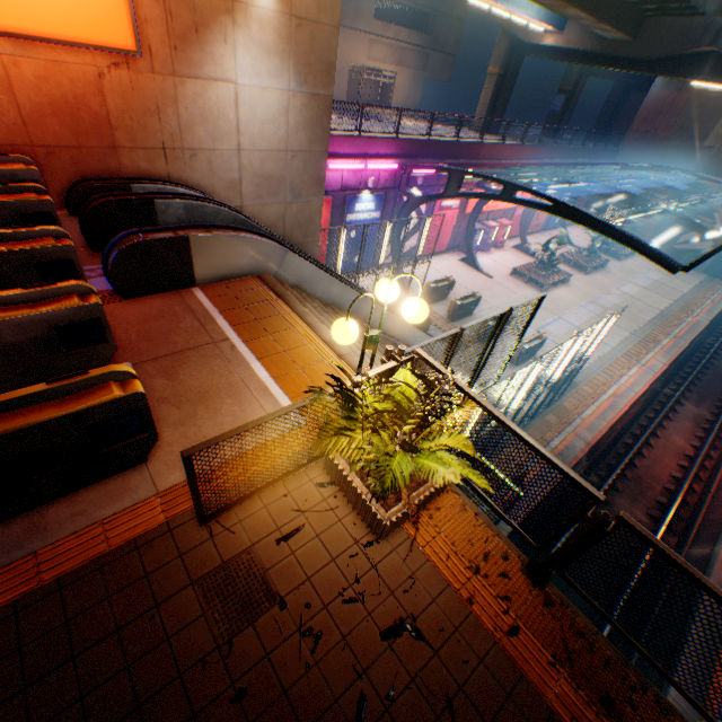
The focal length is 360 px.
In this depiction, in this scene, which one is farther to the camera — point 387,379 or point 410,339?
point 410,339

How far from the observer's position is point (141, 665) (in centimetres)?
281

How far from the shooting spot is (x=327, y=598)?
132 inches

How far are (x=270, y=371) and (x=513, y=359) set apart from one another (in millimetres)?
14667

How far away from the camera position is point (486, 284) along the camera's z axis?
2388cm

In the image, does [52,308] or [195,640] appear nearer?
[195,640]

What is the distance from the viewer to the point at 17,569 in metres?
3.14

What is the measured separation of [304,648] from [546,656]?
219 centimetres

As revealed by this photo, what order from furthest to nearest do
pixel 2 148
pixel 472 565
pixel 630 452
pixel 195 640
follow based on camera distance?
1. pixel 630 452
2. pixel 2 148
3. pixel 472 565
4. pixel 195 640

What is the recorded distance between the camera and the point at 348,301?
9945 mm

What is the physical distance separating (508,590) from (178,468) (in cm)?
374

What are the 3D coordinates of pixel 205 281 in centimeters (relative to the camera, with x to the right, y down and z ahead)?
(-300, -154, 698)

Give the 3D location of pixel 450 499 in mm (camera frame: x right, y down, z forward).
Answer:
(1078, 1661, 4340)

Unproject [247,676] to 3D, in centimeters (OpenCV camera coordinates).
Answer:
(-90, 250, 286)

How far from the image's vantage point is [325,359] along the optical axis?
592 centimetres

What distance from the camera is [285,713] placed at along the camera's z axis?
2.74 metres

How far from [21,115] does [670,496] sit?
75.5 feet

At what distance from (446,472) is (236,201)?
1050 centimetres

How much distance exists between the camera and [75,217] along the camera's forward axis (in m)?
8.25

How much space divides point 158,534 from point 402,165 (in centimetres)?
2025

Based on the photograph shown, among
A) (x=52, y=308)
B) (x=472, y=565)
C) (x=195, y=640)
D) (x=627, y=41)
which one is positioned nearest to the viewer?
(x=195, y=640)

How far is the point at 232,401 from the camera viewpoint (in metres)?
4.95

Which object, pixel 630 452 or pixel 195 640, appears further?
pixel 630 452
